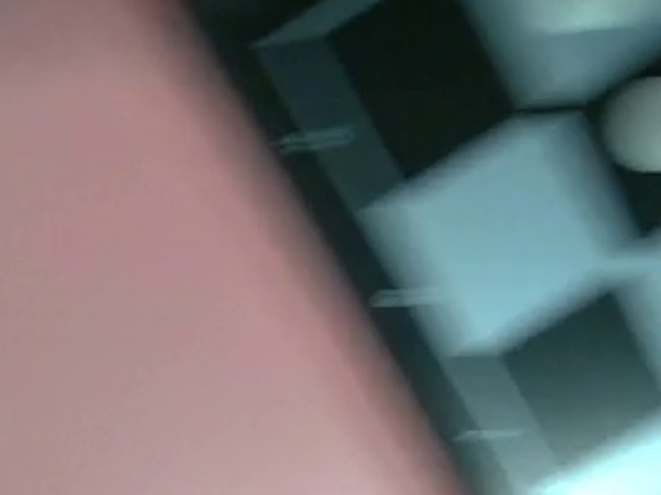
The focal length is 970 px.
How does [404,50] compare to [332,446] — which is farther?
[332,446]

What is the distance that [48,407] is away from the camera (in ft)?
0.583

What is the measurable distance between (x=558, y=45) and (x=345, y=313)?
0.187 feet

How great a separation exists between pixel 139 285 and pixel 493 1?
78 mm

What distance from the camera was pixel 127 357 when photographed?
178mm

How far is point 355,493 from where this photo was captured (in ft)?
0.619

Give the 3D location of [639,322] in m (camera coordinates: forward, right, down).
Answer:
(0.178, 0.056, 0.014)

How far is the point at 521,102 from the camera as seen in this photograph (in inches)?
6.57

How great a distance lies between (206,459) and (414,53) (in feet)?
0.277

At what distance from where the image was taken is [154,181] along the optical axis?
0.562 ft

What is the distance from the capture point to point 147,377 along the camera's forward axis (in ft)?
0.588

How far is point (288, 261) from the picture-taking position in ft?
0.551

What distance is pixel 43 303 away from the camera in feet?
0.570

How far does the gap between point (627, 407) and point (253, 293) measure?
2.86 inches

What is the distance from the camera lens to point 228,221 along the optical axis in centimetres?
17.2

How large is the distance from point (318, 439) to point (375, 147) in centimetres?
5.8

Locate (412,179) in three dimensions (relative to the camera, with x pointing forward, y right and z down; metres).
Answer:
(0.166, 0.014, -0.011)

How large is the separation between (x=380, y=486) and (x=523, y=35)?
0.287ft

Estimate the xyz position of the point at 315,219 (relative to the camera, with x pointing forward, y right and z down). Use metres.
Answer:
(0.165, -0.003, -0.004)
